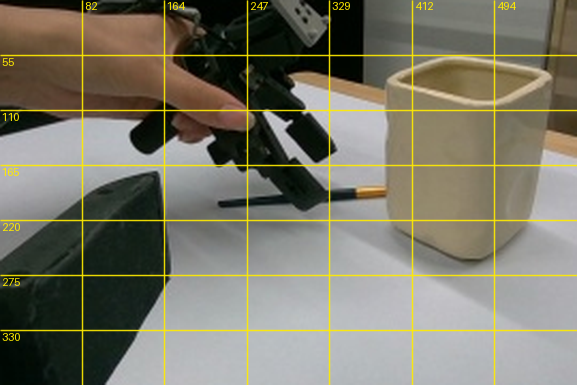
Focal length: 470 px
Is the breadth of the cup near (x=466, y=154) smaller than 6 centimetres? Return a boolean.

False

